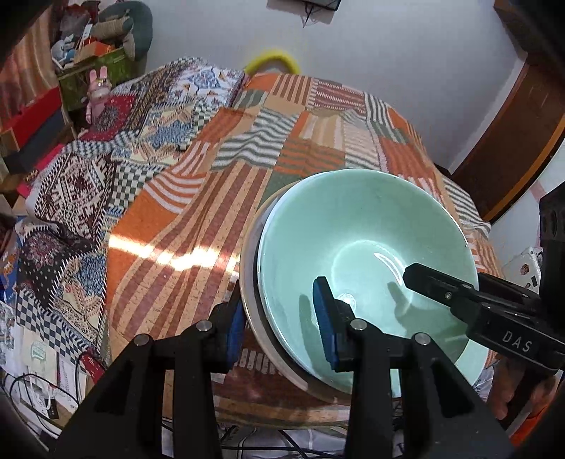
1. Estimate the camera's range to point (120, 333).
15 cm
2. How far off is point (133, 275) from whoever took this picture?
19 cm
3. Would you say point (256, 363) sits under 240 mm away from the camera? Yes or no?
yes
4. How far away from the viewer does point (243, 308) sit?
9 cm
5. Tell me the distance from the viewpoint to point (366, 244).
16 cm
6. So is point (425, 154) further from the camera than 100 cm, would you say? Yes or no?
no
